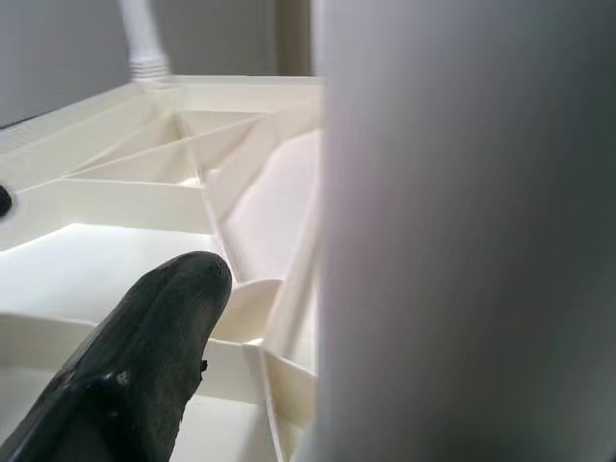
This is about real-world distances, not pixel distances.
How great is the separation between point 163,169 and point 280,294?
18.8 cm

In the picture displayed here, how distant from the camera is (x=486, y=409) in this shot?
0.197 feet

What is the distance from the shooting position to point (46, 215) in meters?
0.232

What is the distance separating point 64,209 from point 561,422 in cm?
26.1

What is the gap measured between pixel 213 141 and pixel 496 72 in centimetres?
27.2

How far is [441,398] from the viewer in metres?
0.062

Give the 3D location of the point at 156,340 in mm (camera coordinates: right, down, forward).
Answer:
(-25, 19, 64)

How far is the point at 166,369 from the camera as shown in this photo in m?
0.065

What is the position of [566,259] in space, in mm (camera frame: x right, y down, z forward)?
(33, 4, 48)

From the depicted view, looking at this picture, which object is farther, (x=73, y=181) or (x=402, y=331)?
(x=73, y=181)

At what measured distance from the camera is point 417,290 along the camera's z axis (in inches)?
2.38

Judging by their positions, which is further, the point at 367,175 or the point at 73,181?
the point at 73,181

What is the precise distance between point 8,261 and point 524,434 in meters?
0.247

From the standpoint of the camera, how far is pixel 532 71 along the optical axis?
0.043 metres

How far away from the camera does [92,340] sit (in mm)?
62

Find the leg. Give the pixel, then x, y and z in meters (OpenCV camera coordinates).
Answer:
(461, 231), at (0.021, 0.001, 0.053)

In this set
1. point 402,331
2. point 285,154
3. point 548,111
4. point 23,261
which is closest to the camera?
point 548,111

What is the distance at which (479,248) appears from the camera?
0.053 m
